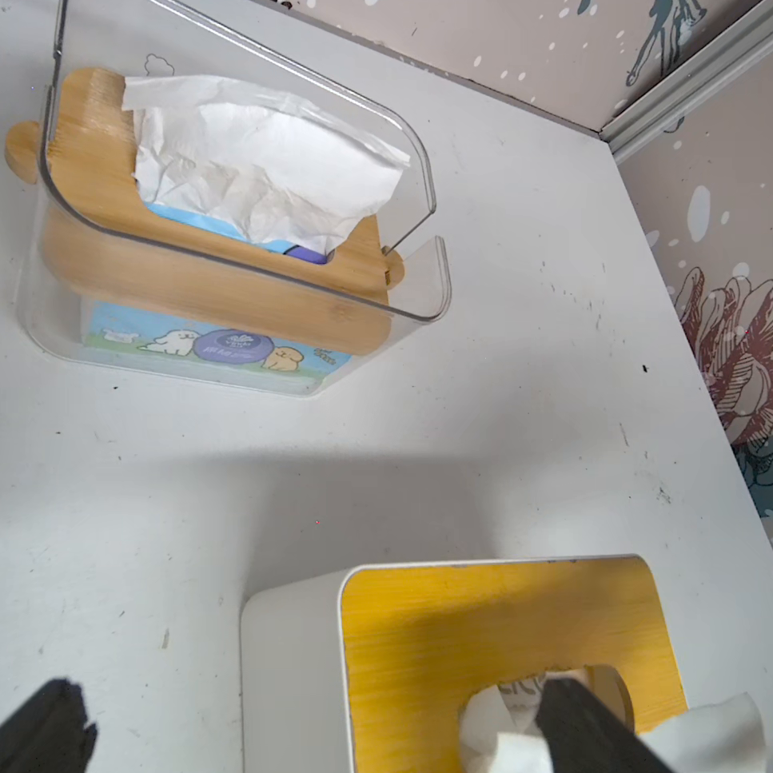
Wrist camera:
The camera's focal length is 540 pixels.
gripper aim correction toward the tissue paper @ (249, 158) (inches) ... left by 1.1 / up by 2.7
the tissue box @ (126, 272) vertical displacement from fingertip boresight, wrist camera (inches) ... up by 1.4
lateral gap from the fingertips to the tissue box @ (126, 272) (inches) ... left by 2.8
